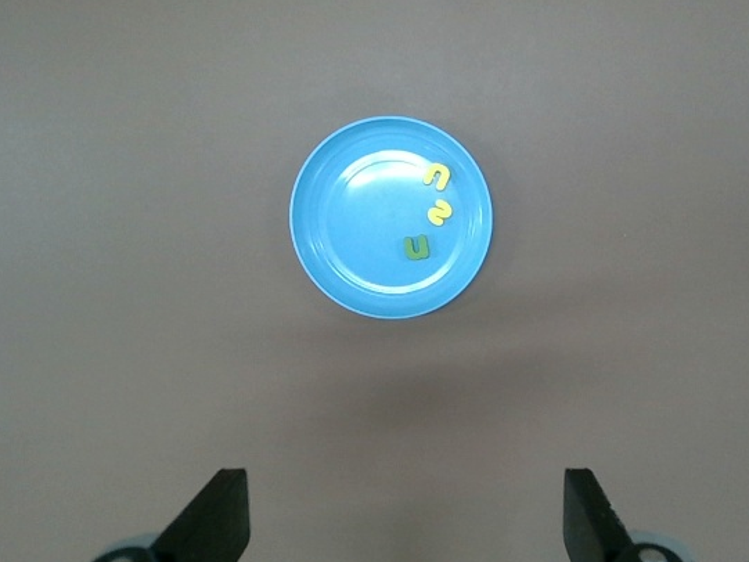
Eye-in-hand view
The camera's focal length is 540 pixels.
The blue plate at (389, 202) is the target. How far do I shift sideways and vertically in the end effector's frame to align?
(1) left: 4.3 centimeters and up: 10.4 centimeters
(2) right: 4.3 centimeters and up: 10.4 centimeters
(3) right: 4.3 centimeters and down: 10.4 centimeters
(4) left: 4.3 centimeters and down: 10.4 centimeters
1
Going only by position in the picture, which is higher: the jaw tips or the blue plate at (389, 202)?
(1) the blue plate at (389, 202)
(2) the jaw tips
1
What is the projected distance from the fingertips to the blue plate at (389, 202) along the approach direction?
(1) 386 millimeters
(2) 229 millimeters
1
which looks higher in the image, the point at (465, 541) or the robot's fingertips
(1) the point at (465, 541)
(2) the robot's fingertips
2
